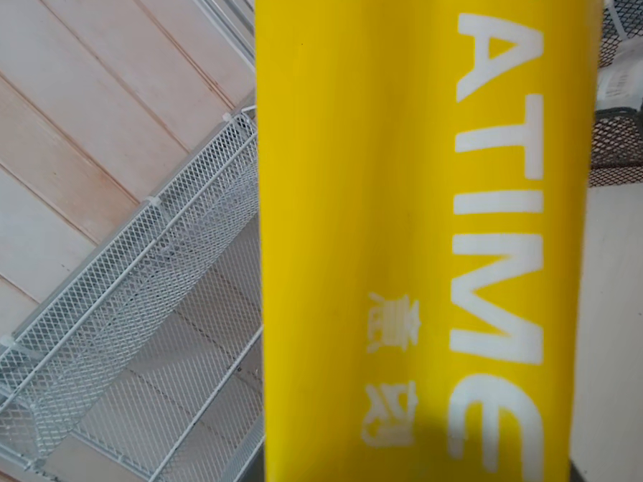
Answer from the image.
Question: Give the depth of the surface at (408, 71) relative to the camera. (Unit: millimeters) Roughly is fine. Leave out the unit.
Answer: 66

Question: How far do you reckon the surface at (331, 464) is from the surface at (364, 123)? (Unit: millimeters) Roughly is fine. Leave out the unit.
Answer: 44

Question: What's the distance to the surface at (603, 389) from the camera position? (Unit: millimeters) Roughly is fine. Leave out the unit.
Answer: 154

Question: Roughly how much farther back than the surface at (609, 460) is the surface at (635, 216)? (Unit: millimeters) Roughly is fine. Leave out the unit.
Answer: 42

Question: Estimate the distance between the camera and the surface at (364, 123). (Unit: millimeters) Roughly is fine. Leave out the unit.
Answer: 67

Question: Give the 3D distance separating the surface at (175, 135) and the surface at (635, 216). (Unit: millimeters) Roughly is fine. Leave out the unit.
Answer: 484

Question: distance camera the surface at (331, 464)
(Unit: millimeters) Roughly is fine. Leave out the unit.
Answer: 70

